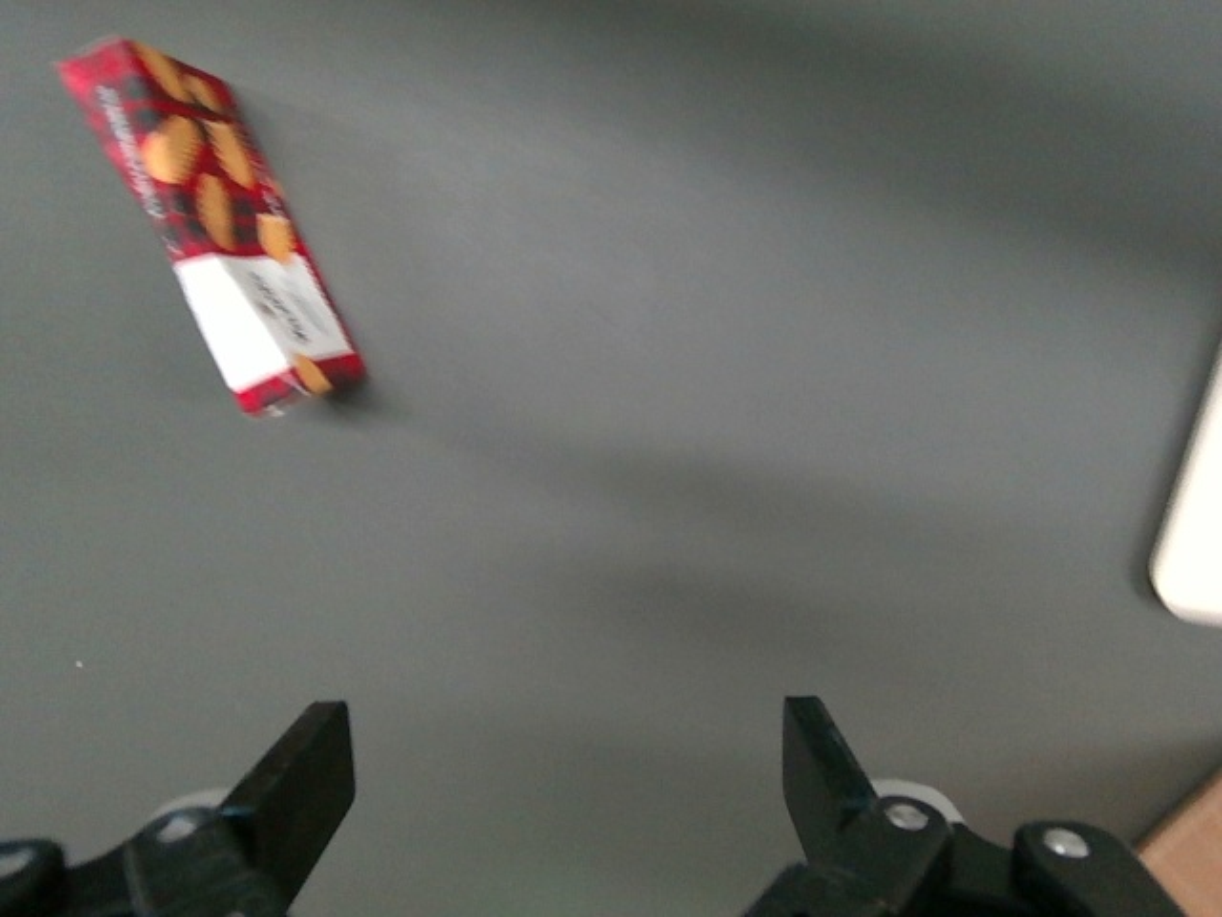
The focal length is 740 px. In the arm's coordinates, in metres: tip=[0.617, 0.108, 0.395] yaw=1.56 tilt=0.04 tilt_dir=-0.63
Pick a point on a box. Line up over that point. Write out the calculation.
Box: at (163, 115)
Spot straight below the gripper: (609, 433)
Error right in the image ≈ -0.246 m
Error up in the image ≈ 0.198 m
Image right, in the arm's axes = (cos(yaw), sin(yaw)) = (cos(1.56), sin(1.56)) = (0.011, 1.000)
Image up, in the arm's axes = (-sin(yaw), cos(yaw)) = (-1.000, 0.011)
Move = error right · image right + error up · image up = -0.246 · (0.011, 1.000) + 0.198 · (-1.000, 0.011) = (-0.201, -0.244) m
Goal = tip + move = (0.617, 0.108) + (-0.201, -0.244) = (0.416, -0.136) m
Length of the move = √((-0.201)² + (-0.244)²) = 0.316 m
Lined up to begin with (within 0.02 m)? 0.316 ≥ 0.02, so no
